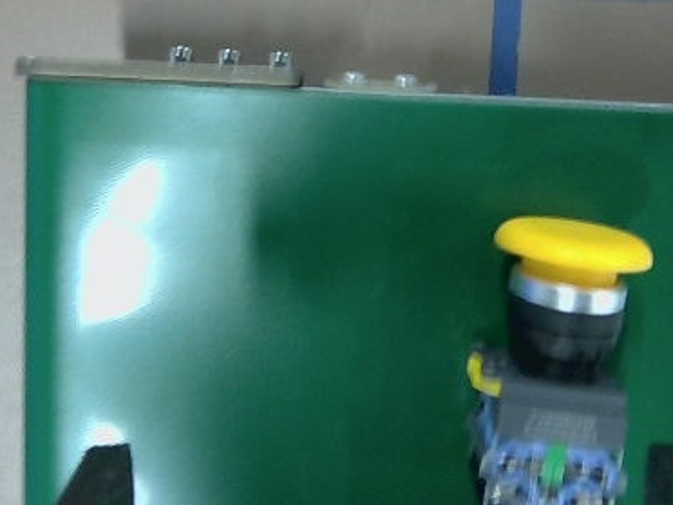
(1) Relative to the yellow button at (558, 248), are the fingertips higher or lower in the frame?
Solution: lower
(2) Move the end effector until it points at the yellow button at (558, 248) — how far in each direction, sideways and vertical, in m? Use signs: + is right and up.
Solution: 0.048, 0.026
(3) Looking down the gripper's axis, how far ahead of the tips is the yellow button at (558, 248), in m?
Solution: 0.071
